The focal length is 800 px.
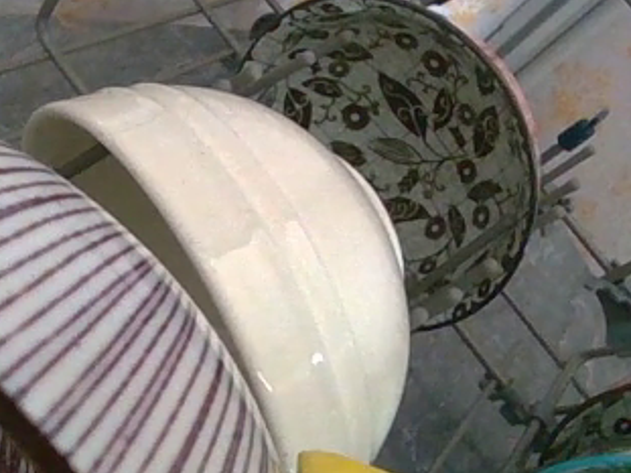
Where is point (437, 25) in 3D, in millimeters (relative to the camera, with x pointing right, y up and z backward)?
(36, 63, -235)

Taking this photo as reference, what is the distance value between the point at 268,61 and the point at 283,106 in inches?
0.99

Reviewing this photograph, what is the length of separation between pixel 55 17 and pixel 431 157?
181mm

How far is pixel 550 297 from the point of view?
1.565ft

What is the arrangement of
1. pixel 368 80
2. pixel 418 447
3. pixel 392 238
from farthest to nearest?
pixel 418 447 → pixel 368 80 → pixel 392 238

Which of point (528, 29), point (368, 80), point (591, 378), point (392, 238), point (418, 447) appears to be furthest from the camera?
point (528, 29)

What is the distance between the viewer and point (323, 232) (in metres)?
0.158

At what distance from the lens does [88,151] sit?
6.75 inches

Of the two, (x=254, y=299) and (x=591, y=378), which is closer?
(x=254, y=299)

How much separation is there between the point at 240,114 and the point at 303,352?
0.053m

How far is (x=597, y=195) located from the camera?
57.6cm

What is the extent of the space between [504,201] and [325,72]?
82 millimetres

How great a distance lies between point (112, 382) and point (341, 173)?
0.123 metres

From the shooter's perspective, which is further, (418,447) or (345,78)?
(418,447)

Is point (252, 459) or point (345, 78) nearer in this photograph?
point (252, 459)

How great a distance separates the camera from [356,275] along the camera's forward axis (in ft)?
0.530

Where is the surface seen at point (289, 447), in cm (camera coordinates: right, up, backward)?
(-0.5, -3.7, -14.1)

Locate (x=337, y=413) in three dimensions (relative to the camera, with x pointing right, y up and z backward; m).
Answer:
(0.004, -0.033, -0.150)

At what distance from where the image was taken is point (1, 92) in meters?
0.313

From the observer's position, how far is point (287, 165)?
16.2cm

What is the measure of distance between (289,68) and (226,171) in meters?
0.142

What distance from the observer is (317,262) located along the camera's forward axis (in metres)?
0.154

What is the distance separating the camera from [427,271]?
0.300 metres
